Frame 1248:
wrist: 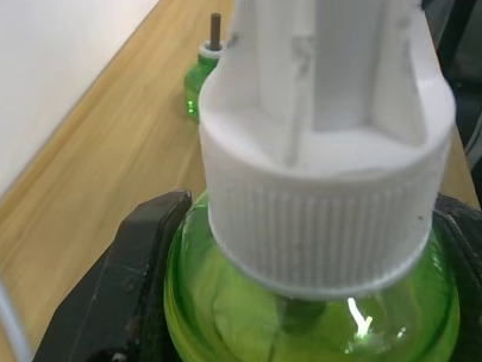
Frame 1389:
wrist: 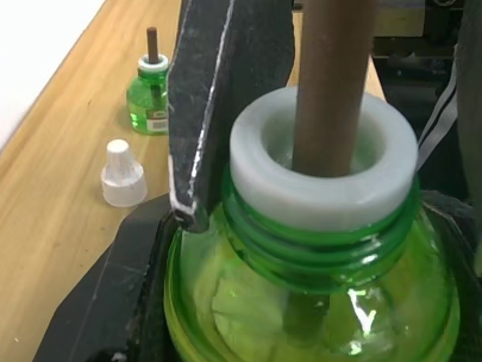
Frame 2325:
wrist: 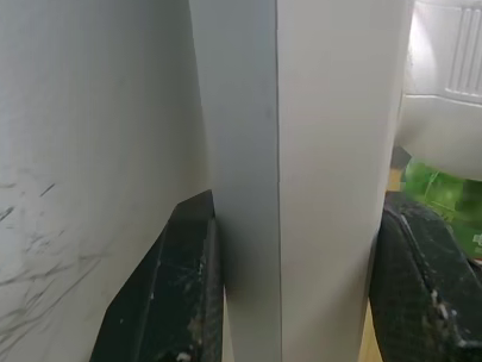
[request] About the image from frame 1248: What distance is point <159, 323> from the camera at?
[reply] Its depth is about 66 millimeters.
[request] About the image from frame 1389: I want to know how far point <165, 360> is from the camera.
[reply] Looks like 68 millimeters.
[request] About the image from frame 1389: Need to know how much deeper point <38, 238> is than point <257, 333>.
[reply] Around 198 millimeters, I think.
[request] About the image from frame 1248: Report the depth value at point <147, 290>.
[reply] Roughly 64 millimeters.
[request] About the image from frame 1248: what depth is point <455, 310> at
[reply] Maybe 66 millimeters.
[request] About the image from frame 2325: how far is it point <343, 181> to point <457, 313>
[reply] About 24 millimeters apart.
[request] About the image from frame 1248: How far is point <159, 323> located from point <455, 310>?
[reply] The distance is about 42 millimeters.
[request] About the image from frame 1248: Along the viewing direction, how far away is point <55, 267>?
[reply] Looks like 247 millimeters.
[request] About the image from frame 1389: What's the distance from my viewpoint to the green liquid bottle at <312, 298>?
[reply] It's about 63 millimeters away.
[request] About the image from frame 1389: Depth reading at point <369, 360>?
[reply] 65 millimeters or so.
